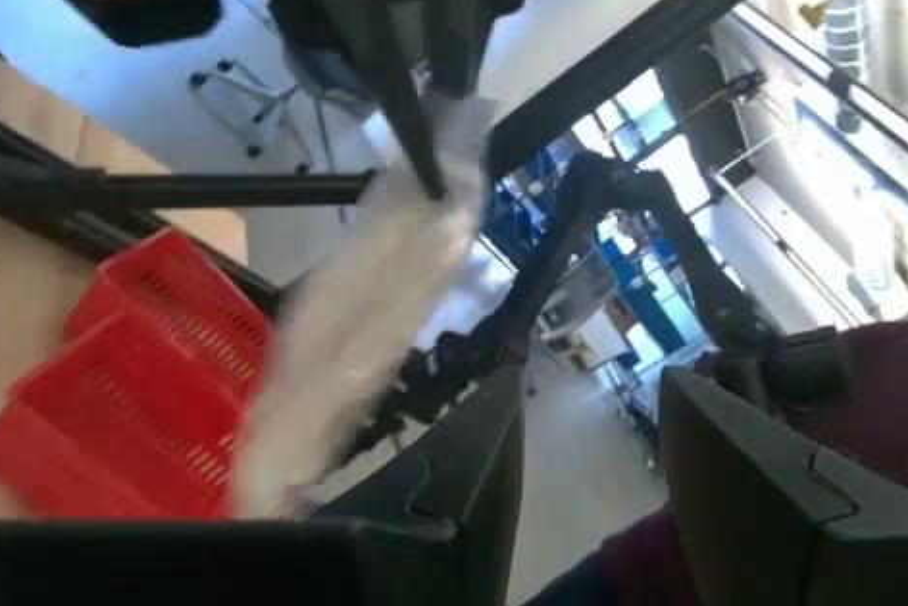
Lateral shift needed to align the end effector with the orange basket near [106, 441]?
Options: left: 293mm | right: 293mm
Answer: left: 293mm
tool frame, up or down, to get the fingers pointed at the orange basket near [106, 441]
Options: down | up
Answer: down
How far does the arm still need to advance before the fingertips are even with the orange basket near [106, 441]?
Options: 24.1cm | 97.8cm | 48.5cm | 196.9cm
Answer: 24.1cm
